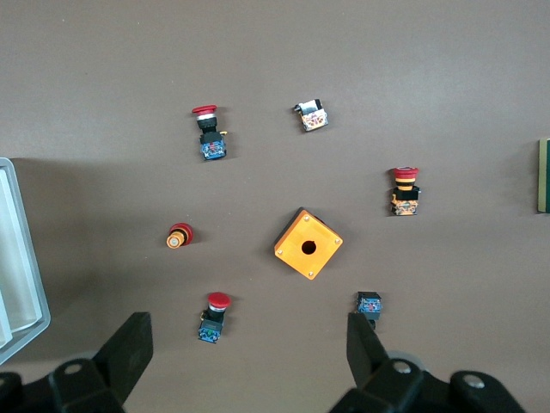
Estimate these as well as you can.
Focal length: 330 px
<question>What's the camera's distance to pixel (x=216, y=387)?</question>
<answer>Pixel (x=216, y=387) sits about 0.597 m away.</answer>
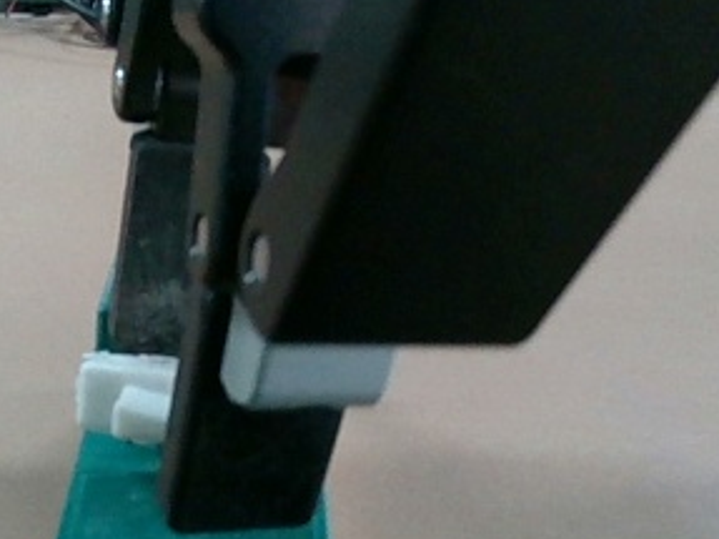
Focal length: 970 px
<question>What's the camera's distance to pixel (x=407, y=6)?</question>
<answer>Pixel (x=407, y=6) sits about 0.081 m away.</answer>
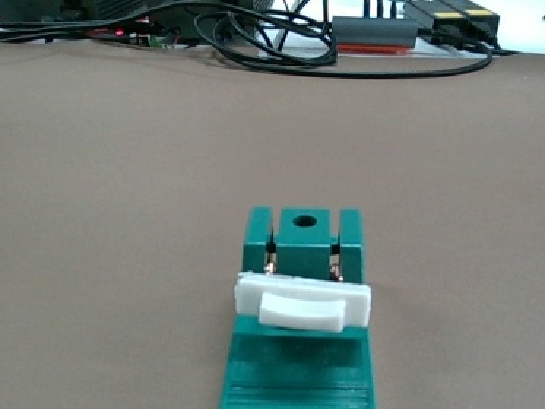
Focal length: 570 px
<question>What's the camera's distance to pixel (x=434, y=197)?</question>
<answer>Pixel (x=434, y=197) sits about 0.317 m away.</answer>
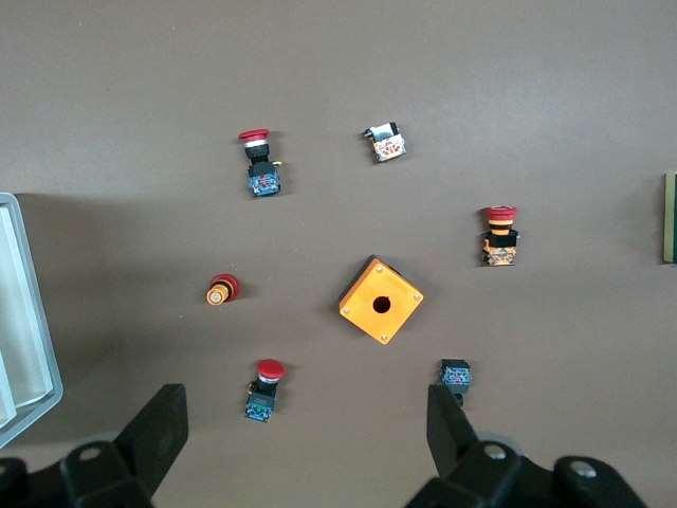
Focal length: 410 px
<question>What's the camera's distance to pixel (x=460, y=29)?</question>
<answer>Pixel (x=460, y=29) sits about 0.494 m away.</answer>
